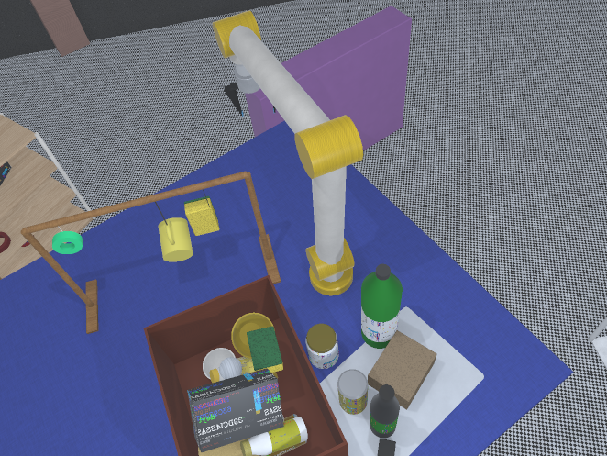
A string stretched from the box at column 235, row 409 to the spot at column 204, row 371 would measure 0.31 metres.
Comparing the bottle at column 380, row 306 with the spot at column 236, row 241, the object at greater depth is the spot at column 236, row 241.
The picture puts the jar at column 322, row 346 at a depth of 1.22 metres.
Along the optical axis, the sponge at column 202, row 216 is offset behind the spot at column 321, row 201 by 0.19 metres.
From the viewpoint of this photo, the spot at column 379, row 434 is 1.19 metres away.
Between the box at column 235, row 409 and the spot at column 204, row 371, the greater distance from the camera belongs to the spot at column 204, row 371.
